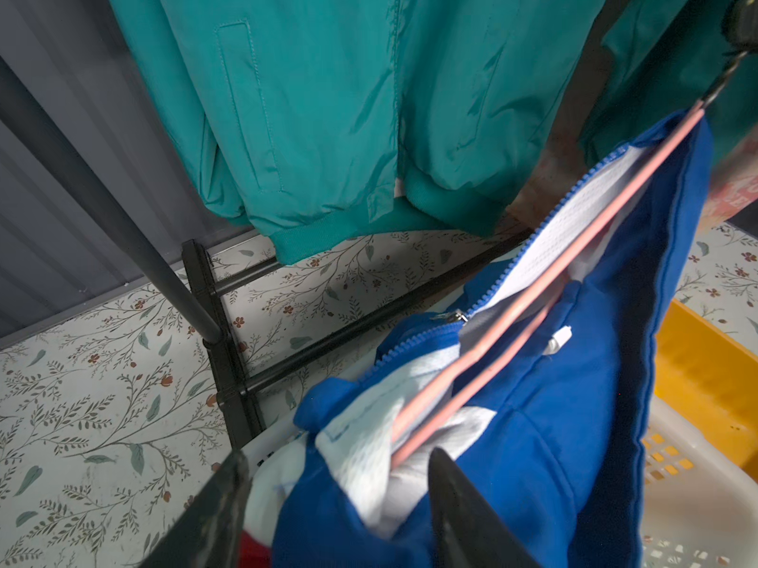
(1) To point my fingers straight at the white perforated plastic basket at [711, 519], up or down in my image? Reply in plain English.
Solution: In the picture, down.
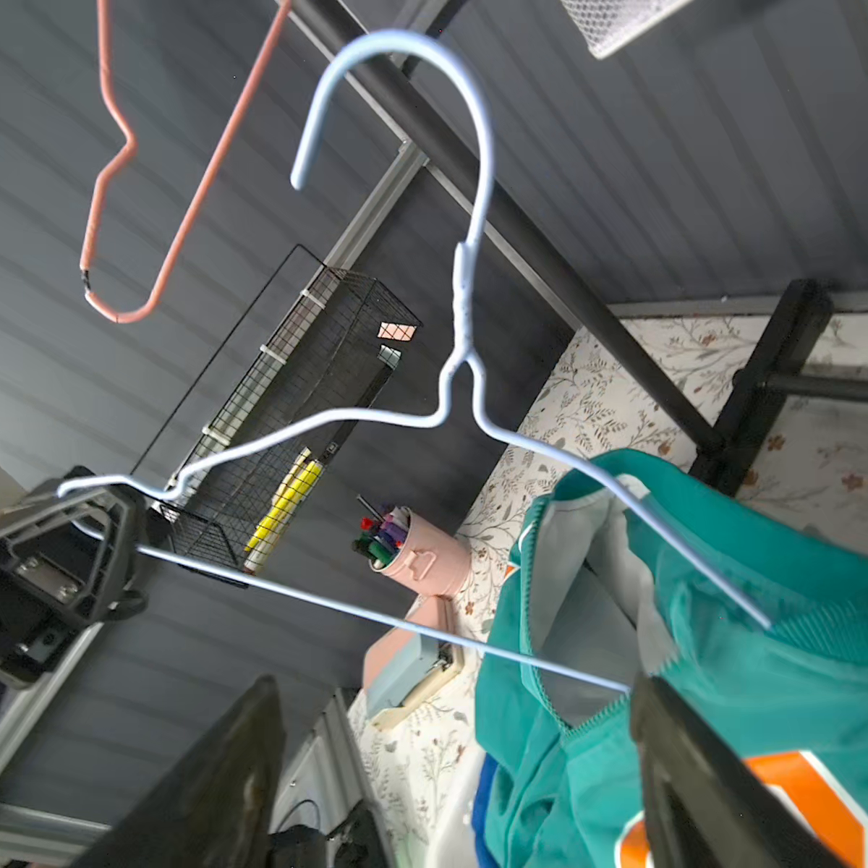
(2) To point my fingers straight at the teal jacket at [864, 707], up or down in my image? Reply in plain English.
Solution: In the picture, down.
